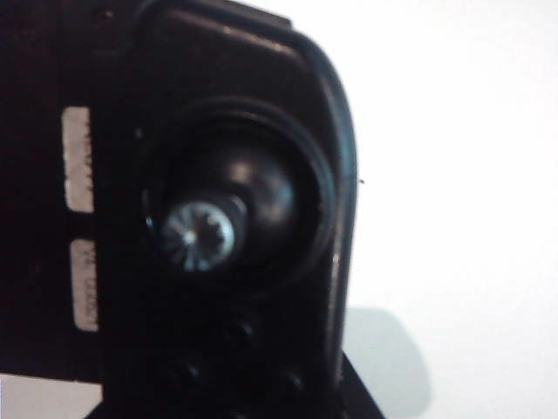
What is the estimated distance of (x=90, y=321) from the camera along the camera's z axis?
86 millimetres

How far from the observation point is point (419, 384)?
0.121 meters

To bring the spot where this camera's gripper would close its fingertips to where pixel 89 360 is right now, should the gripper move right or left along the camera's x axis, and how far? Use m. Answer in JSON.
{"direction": "left", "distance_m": 0.034}

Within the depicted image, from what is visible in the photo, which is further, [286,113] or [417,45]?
[417,45]

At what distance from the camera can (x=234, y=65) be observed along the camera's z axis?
0.067 m

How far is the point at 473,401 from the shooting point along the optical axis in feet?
0.396

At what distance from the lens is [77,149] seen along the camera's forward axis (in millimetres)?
78

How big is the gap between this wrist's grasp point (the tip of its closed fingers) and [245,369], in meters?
0.022

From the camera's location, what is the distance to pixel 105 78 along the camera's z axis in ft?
0.223

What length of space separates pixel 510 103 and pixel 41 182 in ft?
0.351

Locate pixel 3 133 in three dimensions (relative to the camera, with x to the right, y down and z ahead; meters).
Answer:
(-0.057, -0.015, 0.080)

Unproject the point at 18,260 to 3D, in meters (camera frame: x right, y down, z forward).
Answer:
(-0.057, 0.011, 0.086)

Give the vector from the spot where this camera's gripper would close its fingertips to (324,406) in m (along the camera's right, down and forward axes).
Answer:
(0.017, 0.002, -0.017)

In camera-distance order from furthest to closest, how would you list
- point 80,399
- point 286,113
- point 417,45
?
point 80,399 > point 417,45 > point 286,113

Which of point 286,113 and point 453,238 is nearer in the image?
point 286,113

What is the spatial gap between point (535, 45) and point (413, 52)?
0.028 metres

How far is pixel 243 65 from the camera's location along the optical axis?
67 millimetres

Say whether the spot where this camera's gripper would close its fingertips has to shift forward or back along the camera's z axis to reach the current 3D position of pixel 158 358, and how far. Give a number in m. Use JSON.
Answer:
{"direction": "back", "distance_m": 0.021}

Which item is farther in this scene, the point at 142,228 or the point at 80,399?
the point at 80,399

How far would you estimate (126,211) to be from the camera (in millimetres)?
70

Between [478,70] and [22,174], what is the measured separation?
104mm

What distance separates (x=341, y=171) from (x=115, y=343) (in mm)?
54

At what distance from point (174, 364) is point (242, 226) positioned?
0.030 m

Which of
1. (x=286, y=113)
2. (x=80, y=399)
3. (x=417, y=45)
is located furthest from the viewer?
(x=80, y=399)

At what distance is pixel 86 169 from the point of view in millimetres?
78

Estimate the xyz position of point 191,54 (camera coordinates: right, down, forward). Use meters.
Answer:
(-0.015, -0.026, 0.066)
